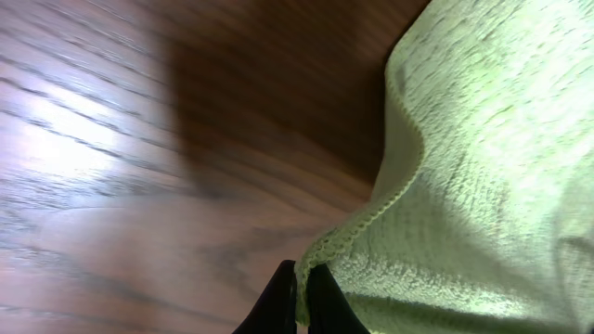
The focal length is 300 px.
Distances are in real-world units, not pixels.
The spot at (84, 263) lies at a distance from the spot at (181, 32) of about 4 in.
In the comparison between the spot at (122, 210) and the spot at (181, 32), the closer to the camera is the spot at (181, 32).
The spot at (71, 288) and the spot at (38, 48) sit about 4 in from each other.
The camera depth at the spot at (24, 127) is 4 in.
